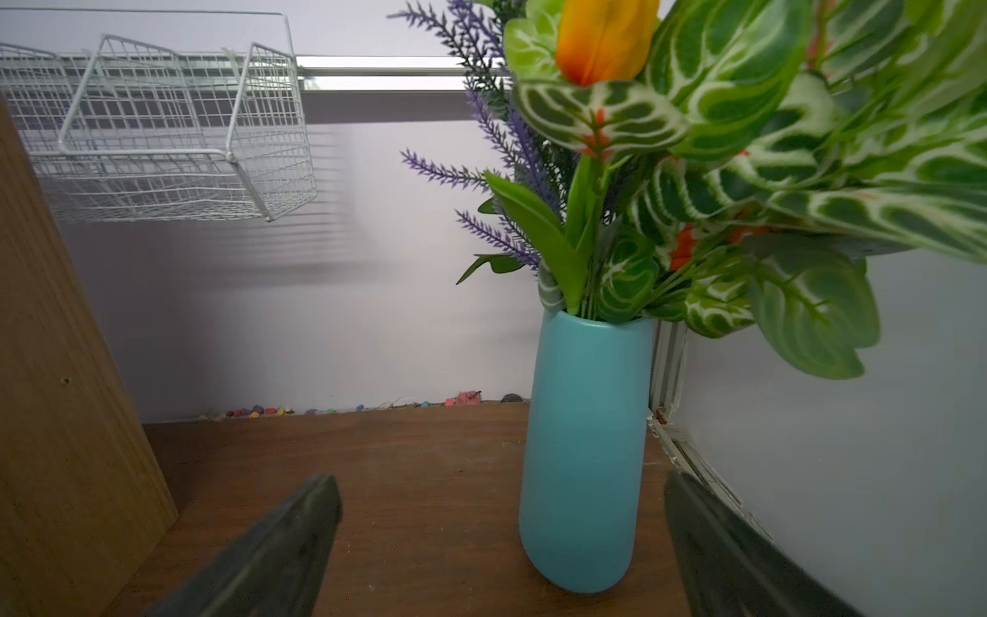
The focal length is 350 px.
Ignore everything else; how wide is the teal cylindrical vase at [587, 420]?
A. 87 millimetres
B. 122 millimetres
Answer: A
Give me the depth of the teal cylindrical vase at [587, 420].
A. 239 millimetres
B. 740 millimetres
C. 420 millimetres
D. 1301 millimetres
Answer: A
